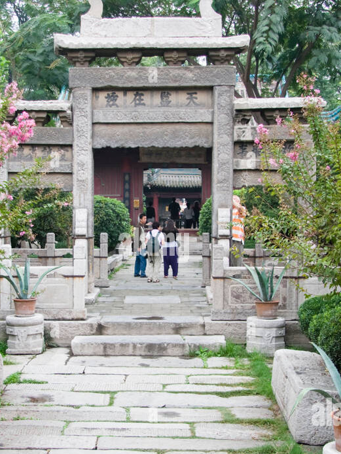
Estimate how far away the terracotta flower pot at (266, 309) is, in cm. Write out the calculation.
Endpoints: (255, 308), (278, 308)
Actual span ~ 31.2 cm
Apparent span = 278 - 255 = 23 px
Focal length ~ 680 px
Distance from the camera = focal length * actual span / apparent span = 680 * 31.2 / 23 = 922.4 cm
